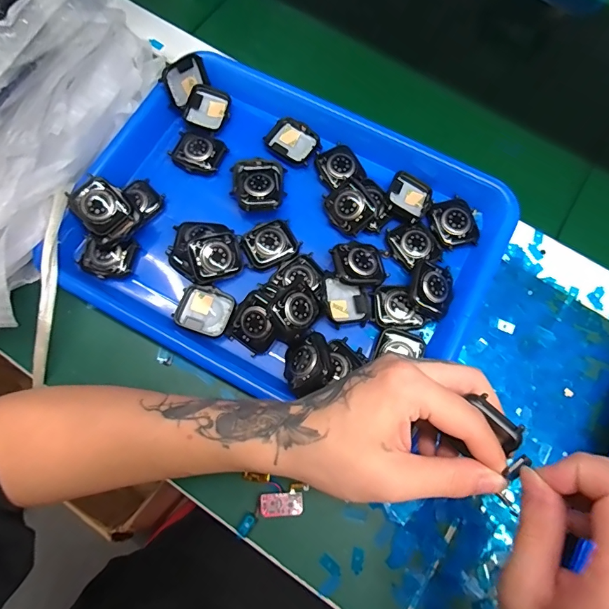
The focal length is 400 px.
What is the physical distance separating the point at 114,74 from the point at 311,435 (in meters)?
0.321

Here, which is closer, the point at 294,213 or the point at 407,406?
the point at 407,406

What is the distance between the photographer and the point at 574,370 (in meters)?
0.324

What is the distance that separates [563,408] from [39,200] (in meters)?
0.439

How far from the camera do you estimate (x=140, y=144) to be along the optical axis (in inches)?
14.09

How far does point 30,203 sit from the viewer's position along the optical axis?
11.90 inches

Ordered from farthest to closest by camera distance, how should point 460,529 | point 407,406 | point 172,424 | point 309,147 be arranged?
point 309,147 → point 460,529 → point 172,424 → point 407,406

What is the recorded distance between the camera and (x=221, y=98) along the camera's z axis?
1.255ft

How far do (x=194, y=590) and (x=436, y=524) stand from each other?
0.262 m

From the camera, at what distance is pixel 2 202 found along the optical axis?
0.928 feet

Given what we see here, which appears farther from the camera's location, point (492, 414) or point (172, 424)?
point (172, 424)

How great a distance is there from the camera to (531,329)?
331mm

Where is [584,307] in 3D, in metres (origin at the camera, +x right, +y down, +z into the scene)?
(0.236, 0.002, 0.339)

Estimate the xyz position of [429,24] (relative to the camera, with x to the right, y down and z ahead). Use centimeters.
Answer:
(18.3, -41.0, 58.9)

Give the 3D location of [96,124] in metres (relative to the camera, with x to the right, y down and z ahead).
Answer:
(-0.169, -0.146, 0.326)

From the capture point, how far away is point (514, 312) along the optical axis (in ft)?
1.096

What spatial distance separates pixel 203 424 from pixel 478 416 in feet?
0.493

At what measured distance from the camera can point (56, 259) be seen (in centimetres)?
31.3

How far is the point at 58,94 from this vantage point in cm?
29.1

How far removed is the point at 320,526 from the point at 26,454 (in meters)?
0.201

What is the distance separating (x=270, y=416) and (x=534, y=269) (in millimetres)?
265

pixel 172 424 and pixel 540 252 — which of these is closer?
pixel 172 424

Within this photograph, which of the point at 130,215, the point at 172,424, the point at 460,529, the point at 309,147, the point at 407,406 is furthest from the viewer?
the point at 309,147
